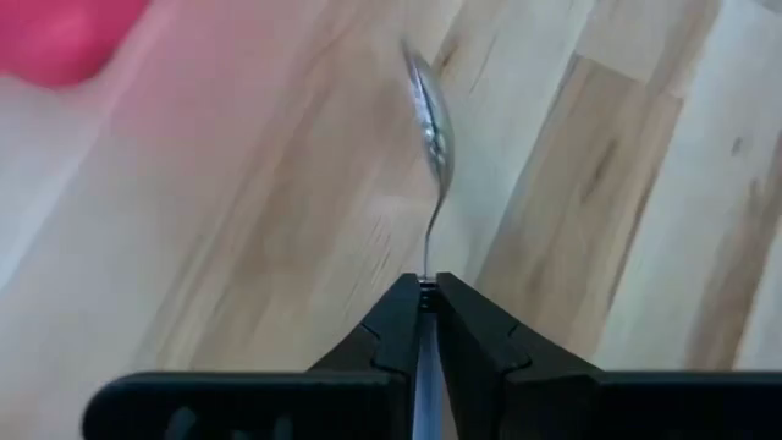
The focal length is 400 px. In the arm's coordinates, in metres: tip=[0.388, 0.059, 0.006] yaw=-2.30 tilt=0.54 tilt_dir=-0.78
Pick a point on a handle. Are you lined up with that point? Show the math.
Handle: pixel (427, 256)
Spot straight below the gripper: (423, 294)
Error right in the image ≈ 0.001 m
Error up in the image ≈ 0.012 m
Image right, in the arm's axes = (cos(yaw), sin(yaw)) = (cos(-2.30), sin(-2.30)) = (-0.666, -0.746)
Image up, in the arm's axes = (-sin(yaw), cos(yaw)) = (0.746, -0.666)
Move = error right × image right + error up × image up = 0.001 × (-0.666, -0.746) + 0.012 × (0.746, -0.666) = (0.008, -0.009) m
Goal = tip + move = (0.388, 0.059) + (0.008, -0.009) = (0.396, 0.050) m
Distance to move = √(0.008² + (-0.009)²) = 0.012 m
Lined up (within 0.02 m)? 0.012 < 0.02, so yes
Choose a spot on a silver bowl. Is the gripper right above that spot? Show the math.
Silver bowl: pixel (430, 116)
Spot straight below the gripper: (423, 294)
Error right in the image ≈ 0.003 m
Error up in the image ≈ 0.060 m
Image right, in the arm's axes = (cos(yaw), sin(yaw)) = (cos(-2.30), sin(-2.30)) = (-0.666, -0.746)
Image up, in the arm's axes = (-sin(yaw), cos(yaw)) = (0.746, -0.666)
Move = error right × image right + error up × image up = 0.003 × (-0.666, -0.746) + 0.060 × (0.746, -0.666) = (0.043, -0.042) m
Goal = tip + move = (0.388, 0.059) + (0.043, -0.042) = (0.431, 0.017) m
Distance to move = √(0.043² + (-0.042)²) = 0.060 m
Lined up (within 0.02 m)? 0.060 ≥ 0.02, so no
